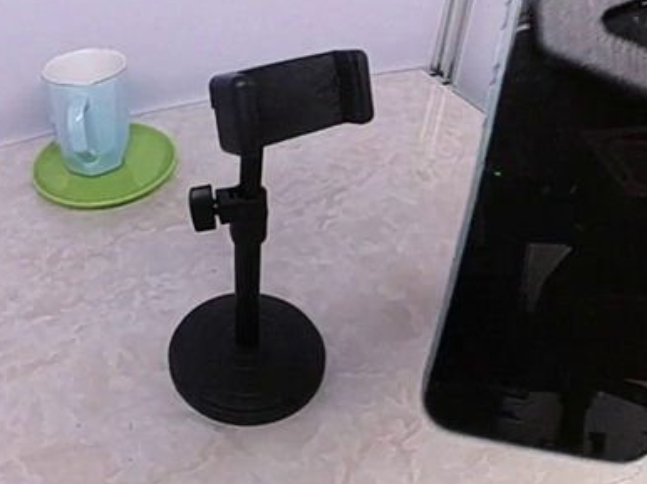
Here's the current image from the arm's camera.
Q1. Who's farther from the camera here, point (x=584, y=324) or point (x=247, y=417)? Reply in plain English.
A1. Between point (x=247, y=417) and point (x=584, y=324), the one that lies farther from the camera is point (x=247, y=417).

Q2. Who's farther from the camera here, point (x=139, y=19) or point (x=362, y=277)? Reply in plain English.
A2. Between point (x=362, y=277) and point (x=139, y=19), the one that lies farther from the camera is point (x=139, y=19).

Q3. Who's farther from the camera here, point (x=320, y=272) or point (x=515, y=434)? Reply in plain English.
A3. Between point (x=515, y=434) and point (x=320, y=272), the one that lies farther from the camera is point (x=320, y=272).

